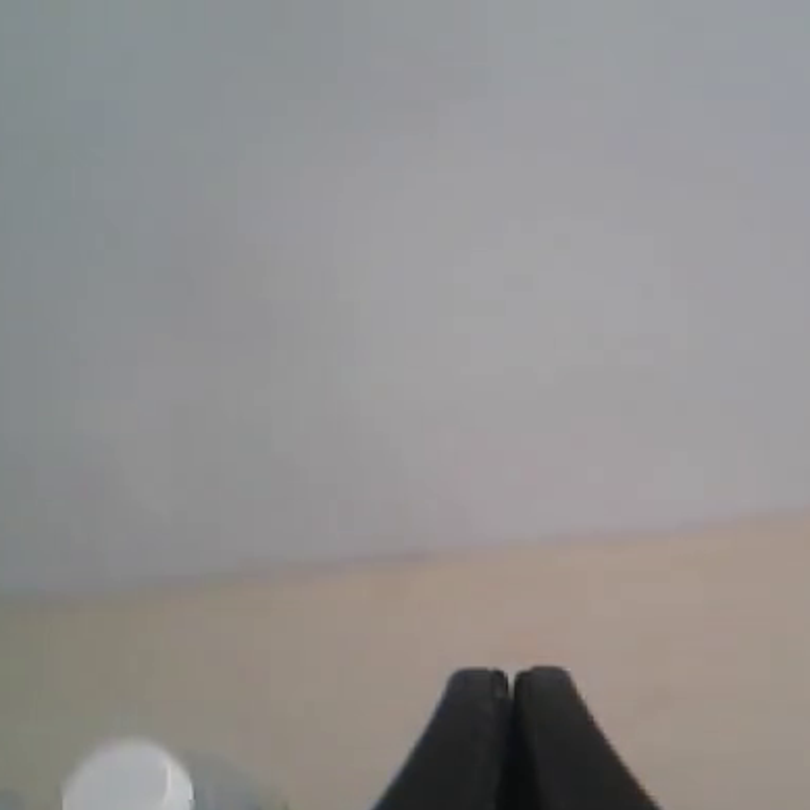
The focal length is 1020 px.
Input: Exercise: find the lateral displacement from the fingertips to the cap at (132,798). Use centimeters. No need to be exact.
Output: Left: 12 centimetres.
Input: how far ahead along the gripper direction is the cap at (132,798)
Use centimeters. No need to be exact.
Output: 18 centimetres.
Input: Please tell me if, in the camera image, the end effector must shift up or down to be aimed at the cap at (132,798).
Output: Down.
